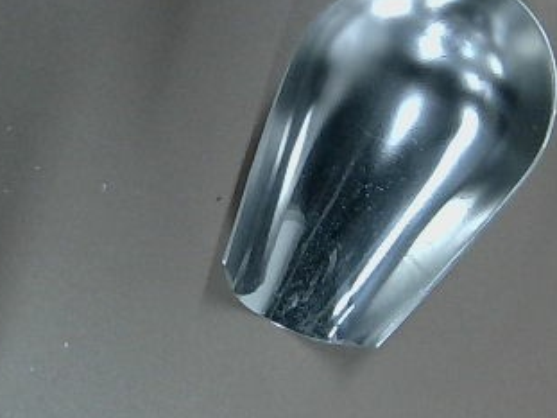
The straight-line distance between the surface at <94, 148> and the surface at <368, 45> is 11.1 centimeters.
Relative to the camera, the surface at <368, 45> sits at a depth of 30.7 centimeters.
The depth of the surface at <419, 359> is 34.9 centimeters.
